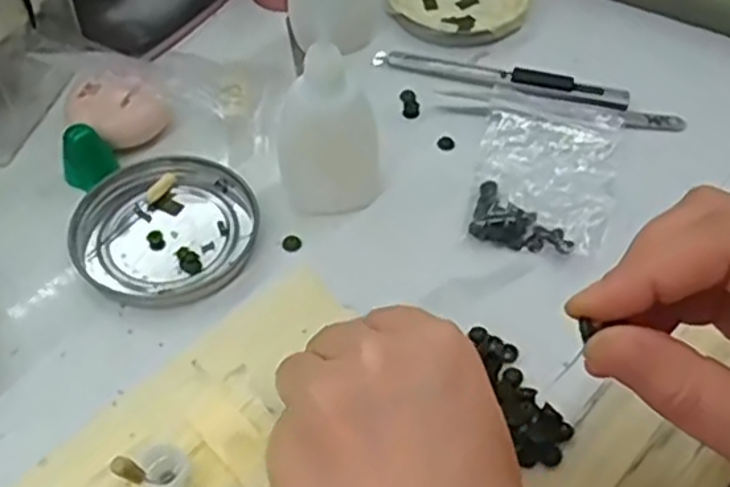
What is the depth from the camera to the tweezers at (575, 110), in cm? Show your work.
Edge pixels: (438, 93), (685, 128)
True size across the line of sight ≈ 12.8 cm
Apparent size = √((685 - 438)² + (128 - 93)²) = 249 px
Focal length ≈ 810 px
Distance from the camera = focal length · true size / apparent size = 810 · 12.8 / 249 = 41.6 cm
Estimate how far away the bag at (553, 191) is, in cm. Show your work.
Edge pixels: (475, 178), (614, 200)
True size across the line of sight ≈ 6.6 cm
Apparent size = √((614 - 475)² + (200 - 178)²) = 141 px
Distance from the camera = focal length · true size / apparent size = 810 · 6.6 / 141 = 37.9 cm
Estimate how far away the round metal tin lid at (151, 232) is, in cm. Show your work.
Edge pixels: (68, 228), (259, 228)
True size across the line of sight ≈ 8.5 cm
Apparent size = 259 - 68 = 191 px
Distance from the camera = focal length · true size / apparent size = 810 · 8.5 / 191 = 36.0 cm
